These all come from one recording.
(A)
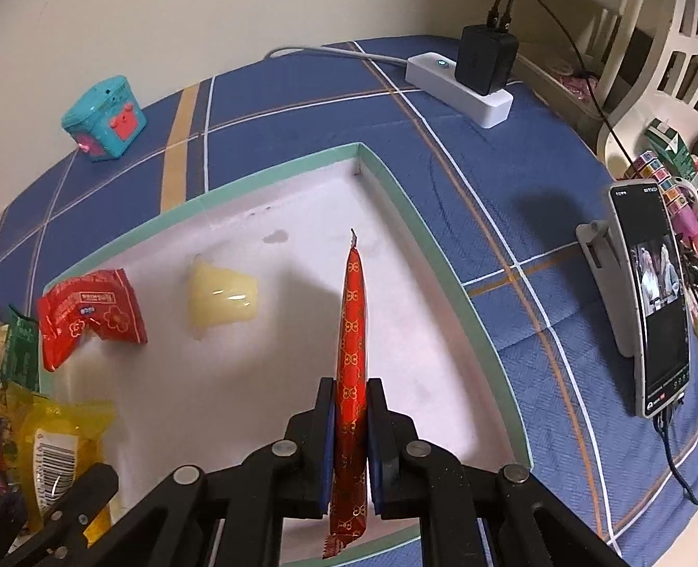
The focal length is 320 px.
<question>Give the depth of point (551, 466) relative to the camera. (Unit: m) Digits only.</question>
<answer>0.139</answer>
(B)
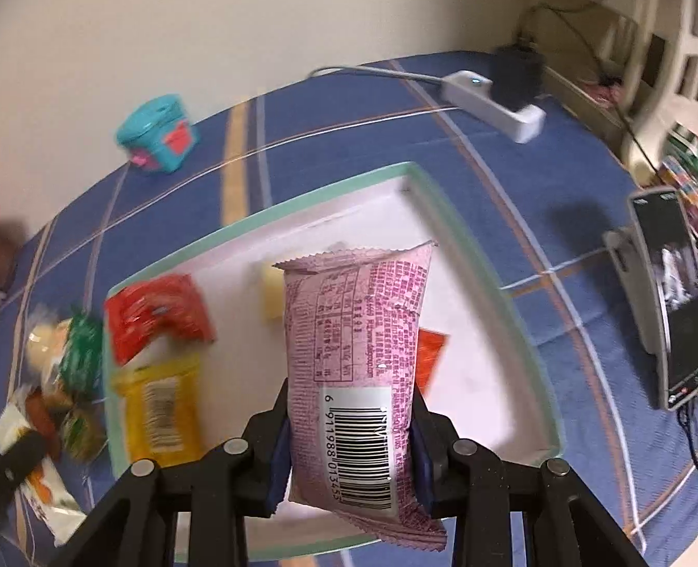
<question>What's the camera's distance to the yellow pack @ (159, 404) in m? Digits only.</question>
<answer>0.166</answer>
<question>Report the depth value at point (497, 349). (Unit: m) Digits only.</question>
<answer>0.185</answer>
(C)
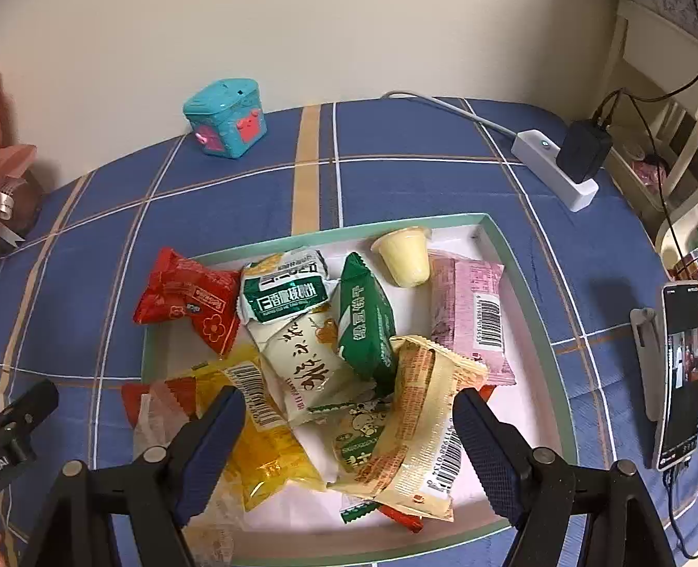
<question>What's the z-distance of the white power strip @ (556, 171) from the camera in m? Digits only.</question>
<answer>0.290</answer>
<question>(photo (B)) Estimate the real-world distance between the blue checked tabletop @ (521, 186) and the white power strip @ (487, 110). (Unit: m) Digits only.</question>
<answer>0.105</answer>
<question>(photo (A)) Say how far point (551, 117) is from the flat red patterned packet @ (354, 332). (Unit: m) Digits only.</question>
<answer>0.359</answer>
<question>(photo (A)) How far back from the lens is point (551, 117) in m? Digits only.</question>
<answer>0.281</answer>
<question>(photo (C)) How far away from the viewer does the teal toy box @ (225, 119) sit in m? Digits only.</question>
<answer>0.313</answer>
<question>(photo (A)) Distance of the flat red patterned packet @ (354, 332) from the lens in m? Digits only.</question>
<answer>0.114</answer>
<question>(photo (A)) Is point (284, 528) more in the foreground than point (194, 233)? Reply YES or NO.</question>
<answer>YES</answer>
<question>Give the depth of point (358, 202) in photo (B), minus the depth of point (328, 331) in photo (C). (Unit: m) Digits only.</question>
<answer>0.042</answer>
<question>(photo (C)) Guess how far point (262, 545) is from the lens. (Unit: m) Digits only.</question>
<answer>0.155</answer>
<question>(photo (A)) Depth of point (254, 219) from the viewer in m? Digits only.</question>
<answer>0.222</answer>
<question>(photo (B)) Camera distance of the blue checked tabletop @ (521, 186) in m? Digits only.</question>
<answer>0.248</answer>
